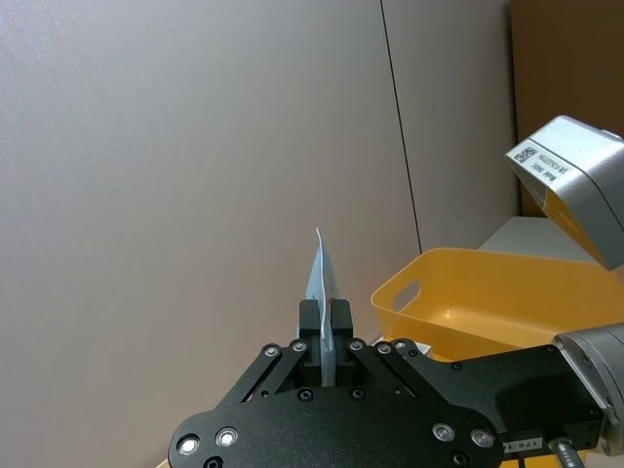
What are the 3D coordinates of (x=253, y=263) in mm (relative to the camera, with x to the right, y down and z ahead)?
(-70, 34, 471)

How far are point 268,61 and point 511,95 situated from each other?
2.361ft

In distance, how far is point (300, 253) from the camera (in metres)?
0.521

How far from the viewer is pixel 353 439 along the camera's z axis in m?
0.099

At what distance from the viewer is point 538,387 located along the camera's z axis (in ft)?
0.603

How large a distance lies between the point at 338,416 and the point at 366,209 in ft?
1.675

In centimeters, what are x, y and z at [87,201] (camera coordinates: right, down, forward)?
(-20.2, -3.1, 34.4)

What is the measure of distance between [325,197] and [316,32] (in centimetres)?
21.6

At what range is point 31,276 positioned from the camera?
32.1 cm

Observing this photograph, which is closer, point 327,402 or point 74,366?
point 327,402

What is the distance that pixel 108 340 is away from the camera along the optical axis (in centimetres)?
36.8

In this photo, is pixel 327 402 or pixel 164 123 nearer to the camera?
pixel 327 402

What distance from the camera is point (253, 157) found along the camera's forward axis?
455 millimetres

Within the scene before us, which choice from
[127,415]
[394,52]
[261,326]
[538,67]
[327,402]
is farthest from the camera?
[538,67]

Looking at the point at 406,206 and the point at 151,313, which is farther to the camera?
the point at 406,206

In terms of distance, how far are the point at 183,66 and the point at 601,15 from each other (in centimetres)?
80.9

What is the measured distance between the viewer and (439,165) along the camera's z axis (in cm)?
73.2

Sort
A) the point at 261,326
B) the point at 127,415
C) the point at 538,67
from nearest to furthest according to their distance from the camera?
the point at 127,415
the point at 261,326
the point at 538,67

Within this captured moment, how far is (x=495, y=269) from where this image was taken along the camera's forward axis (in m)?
0.593

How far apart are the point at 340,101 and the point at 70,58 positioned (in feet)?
1.088

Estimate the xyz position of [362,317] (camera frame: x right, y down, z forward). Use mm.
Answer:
(83, 132, 620)

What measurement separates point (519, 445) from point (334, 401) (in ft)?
0.397

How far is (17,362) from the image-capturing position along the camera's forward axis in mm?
320
